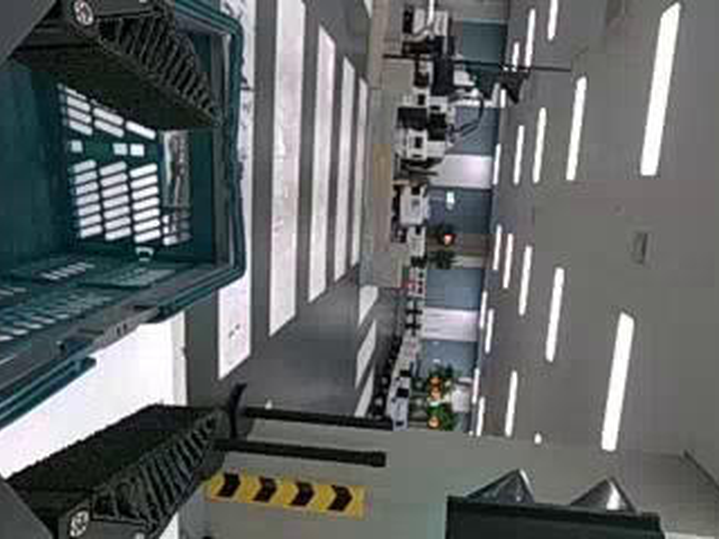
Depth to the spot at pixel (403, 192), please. 899.1 cm, roughly.
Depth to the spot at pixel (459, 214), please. 1207.0 cm, roughly.
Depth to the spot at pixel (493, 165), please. 1178.1 cm, roughly.
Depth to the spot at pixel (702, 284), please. 282.7 cm, roughly.
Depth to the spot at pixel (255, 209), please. 286.0 cm, roughly.
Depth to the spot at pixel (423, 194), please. 928.2 cm, roughly.
